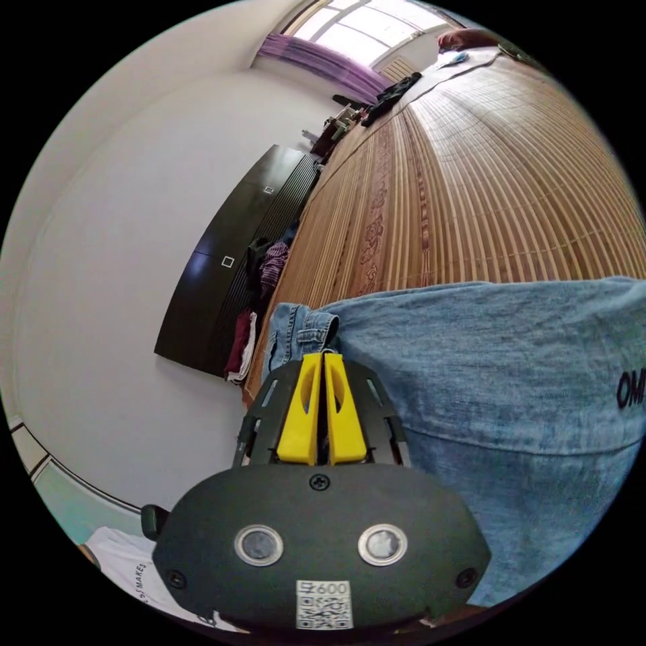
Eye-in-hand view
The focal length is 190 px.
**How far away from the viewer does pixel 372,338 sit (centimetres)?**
18.3 centimetres

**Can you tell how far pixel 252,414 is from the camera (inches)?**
2.8 inches

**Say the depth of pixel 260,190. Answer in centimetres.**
121.9 centimetres

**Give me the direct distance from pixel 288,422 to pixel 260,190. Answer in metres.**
1.687 metres

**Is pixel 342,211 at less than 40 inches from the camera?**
Yes

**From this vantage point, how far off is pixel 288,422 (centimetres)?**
6.9 centimetres

